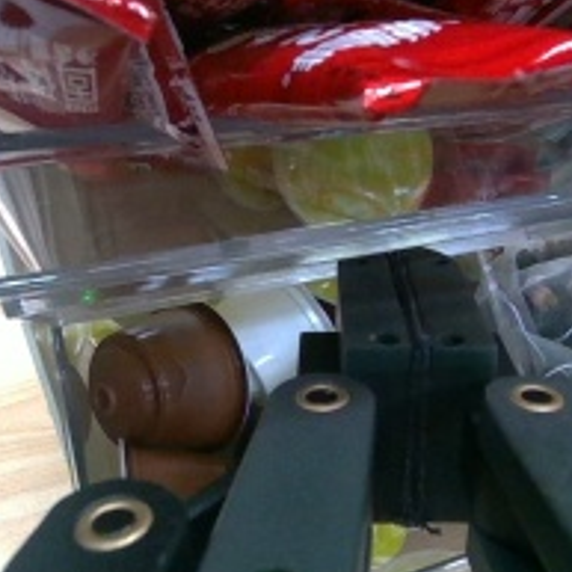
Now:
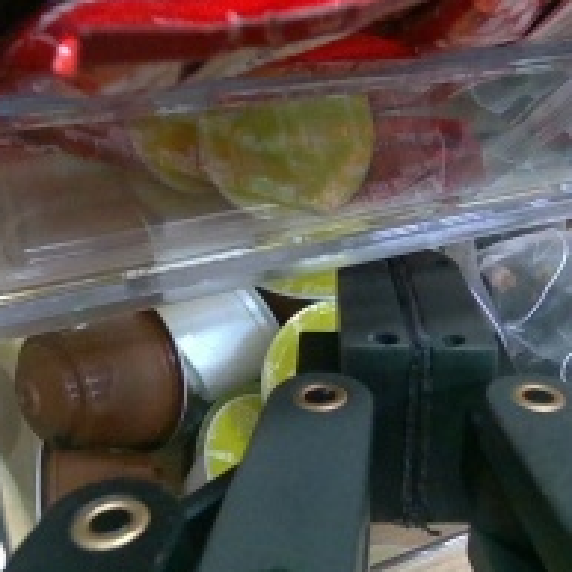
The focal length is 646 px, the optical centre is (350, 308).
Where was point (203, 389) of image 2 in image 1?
[262, 395]
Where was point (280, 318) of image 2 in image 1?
hidden
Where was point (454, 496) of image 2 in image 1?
on the gripper
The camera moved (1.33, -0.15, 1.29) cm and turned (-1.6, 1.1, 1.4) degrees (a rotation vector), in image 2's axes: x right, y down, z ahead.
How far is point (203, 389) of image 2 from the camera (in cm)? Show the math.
Same point in image 1: (262, 395)
Lens distortion: small
With the camera's turn undone = (262, 395) rotated by (1.6, -1.1, -1.4) degrees = (252, 379)
Disparity in x = 252 − 203 = 49 px
Pixels from centre = 252 − 350 = -98 px
Depth = (focal length × move right − pixels from centre × move ahead) ÷ disparity = (646 × 1.33 − (-98) × 1.29) ÷ 49 = (859.18 − (-126.42)) ÷ 49 = 985.6 ÷ 49 = 20.1 cm
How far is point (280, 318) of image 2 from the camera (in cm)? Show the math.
Same point in image 1: hidden, so can't triangulate
Depth ≈ 19.3 cm
